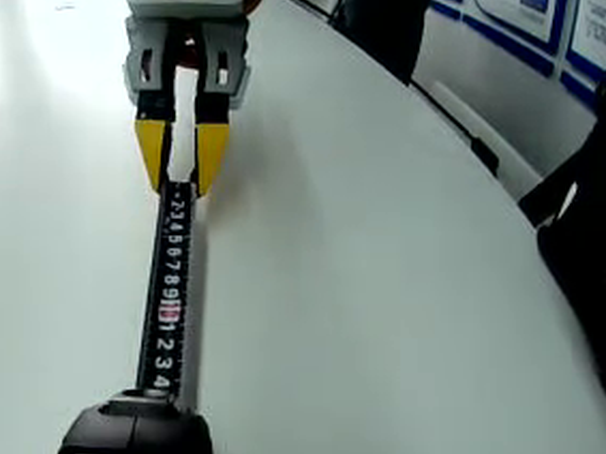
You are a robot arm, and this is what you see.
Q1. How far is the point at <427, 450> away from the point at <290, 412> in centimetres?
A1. 7.7

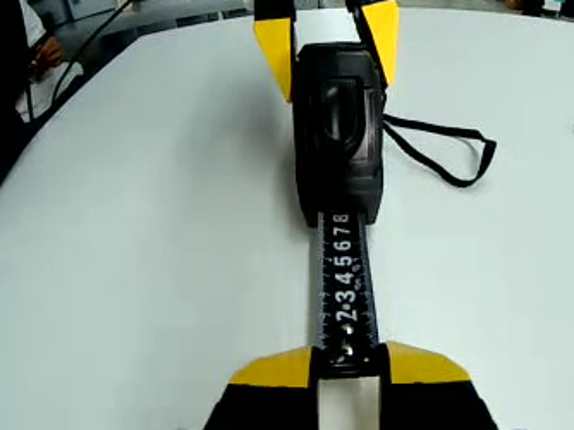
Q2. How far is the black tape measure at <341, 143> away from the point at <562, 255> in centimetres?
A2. 14.0

